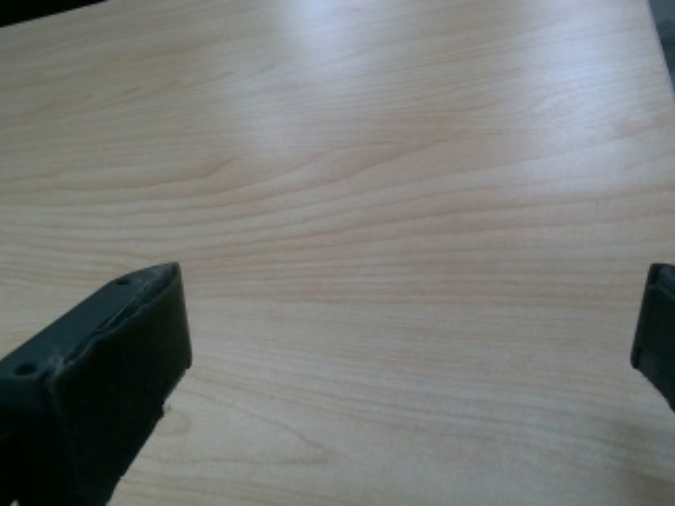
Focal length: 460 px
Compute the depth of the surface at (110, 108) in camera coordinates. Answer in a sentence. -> The surface at (110, 108) is at a depth of 14 in.
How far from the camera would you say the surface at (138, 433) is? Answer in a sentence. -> Along the camera's viewing axis, the surface at (138, 433) is 3 in out.
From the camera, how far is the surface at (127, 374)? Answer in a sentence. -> Relative to the camera, the surface at (127, 374) sits at a depth of 3 in.
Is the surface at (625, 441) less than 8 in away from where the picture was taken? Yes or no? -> yes
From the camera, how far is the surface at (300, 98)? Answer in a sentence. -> The distance from the camera to the surface at (300, 98) is 10 in.
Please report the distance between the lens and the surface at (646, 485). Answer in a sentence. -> The surface at (646, 485) lies at roughly 4 in from the camera.
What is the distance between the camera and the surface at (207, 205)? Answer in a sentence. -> The distance from the camera to the surface at (207, 205) is 9 in.
